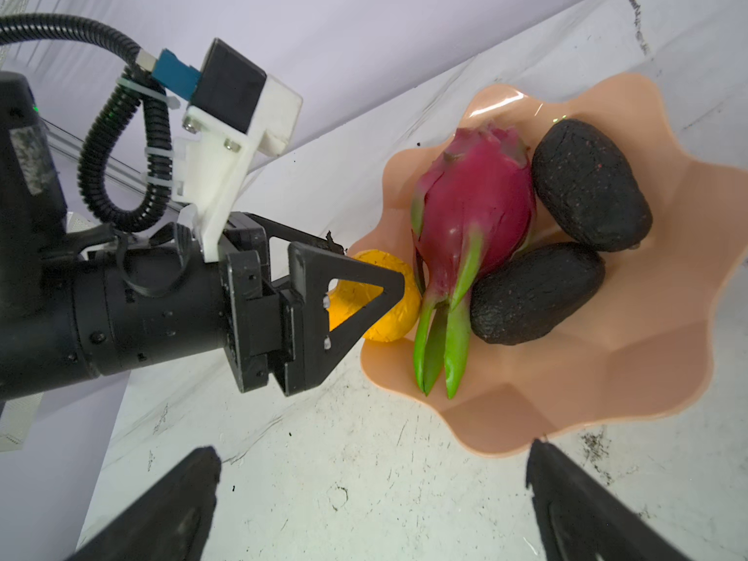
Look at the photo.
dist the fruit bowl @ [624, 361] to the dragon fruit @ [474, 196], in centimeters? Approximately 12.7cm
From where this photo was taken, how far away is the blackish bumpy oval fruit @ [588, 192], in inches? Approximately 8.0in
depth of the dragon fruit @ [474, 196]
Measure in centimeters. Approximately 22.2cm
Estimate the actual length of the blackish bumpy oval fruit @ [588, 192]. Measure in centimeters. Approximately 8.9cm
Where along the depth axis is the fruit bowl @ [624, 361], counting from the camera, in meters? Approximately 0.189m
